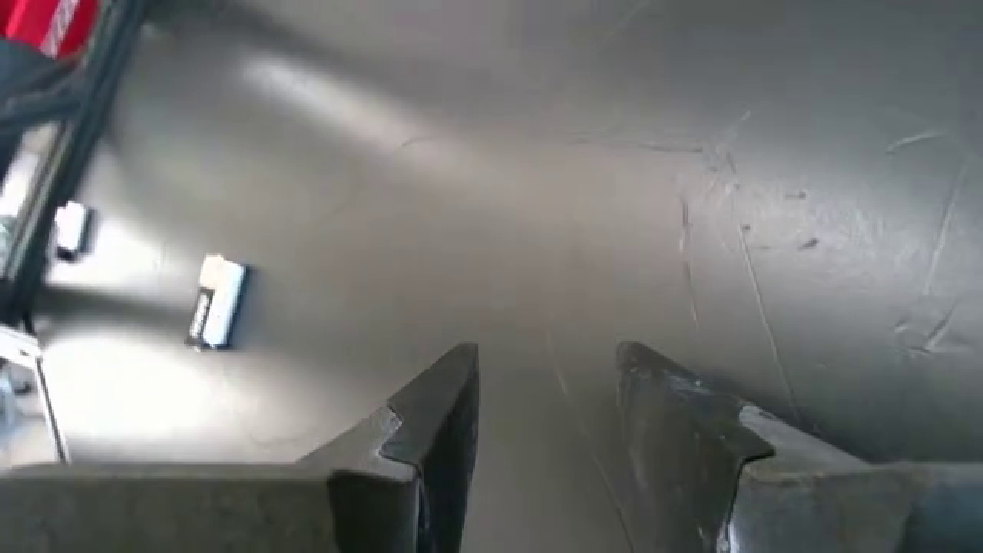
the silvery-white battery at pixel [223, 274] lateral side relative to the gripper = left
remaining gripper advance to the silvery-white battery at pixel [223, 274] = 0.15 metres
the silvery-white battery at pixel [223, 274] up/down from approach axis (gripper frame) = 0.03 metres down
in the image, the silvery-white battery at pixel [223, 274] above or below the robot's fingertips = above
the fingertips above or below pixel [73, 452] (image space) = above
